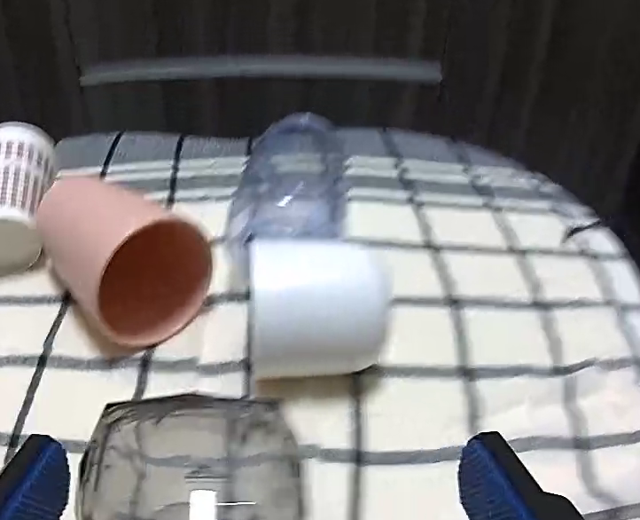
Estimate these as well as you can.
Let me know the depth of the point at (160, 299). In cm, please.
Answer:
It's 30.7 cm away.
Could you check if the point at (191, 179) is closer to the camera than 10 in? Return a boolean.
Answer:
False
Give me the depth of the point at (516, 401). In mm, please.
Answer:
I'd estimate 273 mm.
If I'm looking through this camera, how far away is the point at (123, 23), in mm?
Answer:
Depth: 762 mm.
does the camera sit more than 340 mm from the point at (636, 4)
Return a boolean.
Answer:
True
